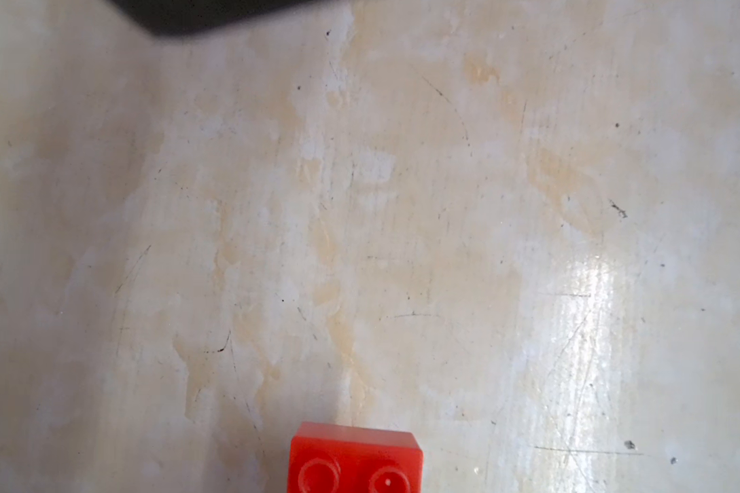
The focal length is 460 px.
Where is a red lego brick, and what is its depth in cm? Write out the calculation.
Position in the image: (355, 470)
Opposite edges: (289, 471), (420, 481)
Size in the image = √((420 - 289)² + (481 - 471)²) = 131 px
Real size ≈ 3.1 cm
Depth = focal length × real size / size in the image = 460 × 3.1 / 131 = 10.9 cm
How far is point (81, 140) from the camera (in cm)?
18.4
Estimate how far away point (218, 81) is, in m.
0.18
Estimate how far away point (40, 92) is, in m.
0.19
